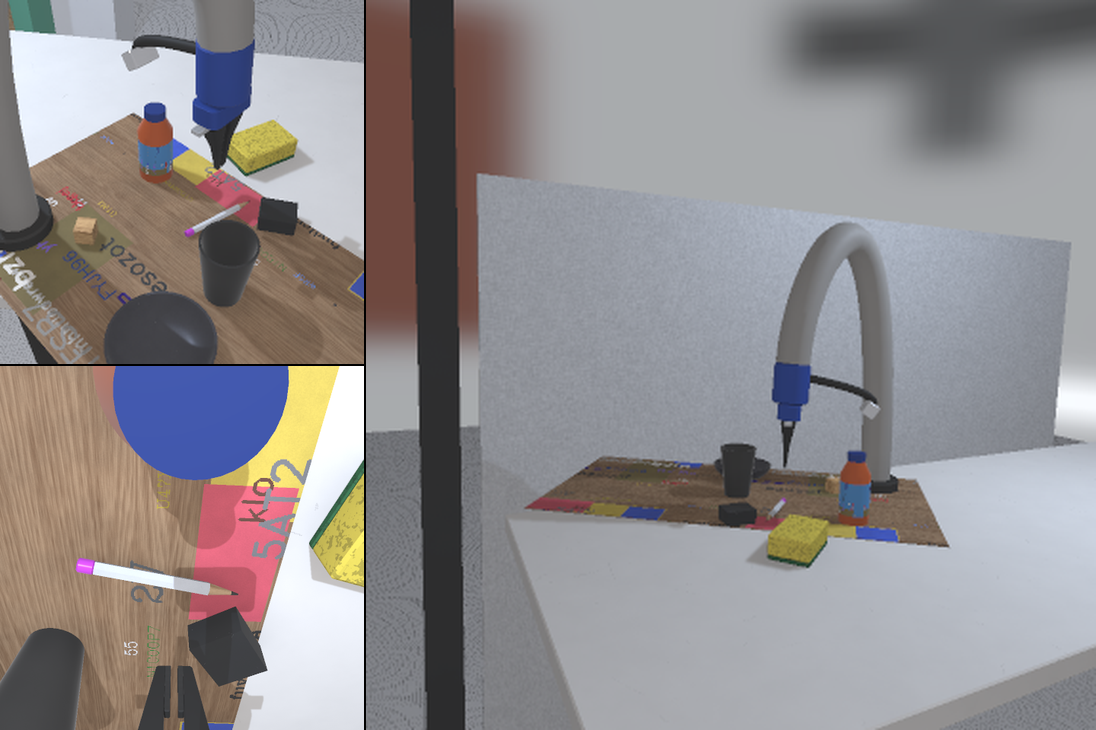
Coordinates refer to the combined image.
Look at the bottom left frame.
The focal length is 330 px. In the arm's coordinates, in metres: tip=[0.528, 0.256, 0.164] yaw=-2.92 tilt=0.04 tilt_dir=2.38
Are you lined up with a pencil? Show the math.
Pencil: pixel (149, 577)
Where the gripper would land: (172, 559)
Error right in the image ≈ -0.014 m
Error up in the image ≈ -0.009 m
Image right, in the arm's axes = (cos(yaw), sin(yaw)) = (cos(-2.92), sin(-2.92)) = (-0.976, -0.220)
Image up, in the arm's axes = (-sin(yaw), cos(yaw)) = (0.220, -0.976)
Move = error right × image right + error up × image up = -0.014 × (-0.976, -0.220) + (-0.009) × (0.220, -0.976) = (0.012, 0.012) m
Goal = tip + move = (0.528, 0.256) + (0.012, 0.012) = (0.540, 0.268) m
Length of the move = √(0.012² + 0.012²) = 0.017 m
Lined up (within 0.02 m)? 0.017 < 0.02, so yes
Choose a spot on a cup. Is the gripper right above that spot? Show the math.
Cup: pixel (38, 686)
Where the gripper would land: (172, 559)
Error right in the image ≈ -0.084 m
Error up in the image ≈ -0.061 m
Image right, in the arm's axes = (cos(yaw), sin(yaw)) = (cos(-2.92), sin(-2.92)) = (-0.976, -0.220)
Image up, in the arm's axes = (-sin(yaw), cos(yaw)) = (0.220, -0.976)
Move = error right × image right + error up × image up = -0.084 × (-0.976, -0.220) + (-0.061) × (0.220, -0.976) = (0.069, 0.078) m
Goal = tip + move = (0.528, 0.256) + (0.069, 0.078) = (0.597, 0.334) m
Length of the move = √(0.069² + 0.078²) = 0.104 m
Lined up (within 0.02 m)? 0.104 ≥ 0.02, so no
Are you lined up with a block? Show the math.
Block: pixel (226, 647)
Where the gripper would land: (172, 559)
Error right in the image ≈ 0.039 m
Error up in the image ≈ -0.060 m
Image right, in the arm's axes = (cos(yaw), sin(yaw)) = (cos(-2.92), sin(-2.92)) = (-0.976, -0.220)
Image up, in the arm's axes = (-sin(yaw), cos(yaw)) = (0.220, -0.976)
Move = error right × image right + error up × image up = 0.039 × (-0.976, -0.220) + (-0.060) × (0.220, -0.976) = (-0.051, 0.050) m
Goal = tip + move = (0.528, 0.256) + (-0.051, 0.050) = (0.477, 0.306) m
Length of the move = √((-0.051)² + 0.050²) = 0.071 m
Lined up (within 0.02 m)? 0.071 ≥ 0.02, so no
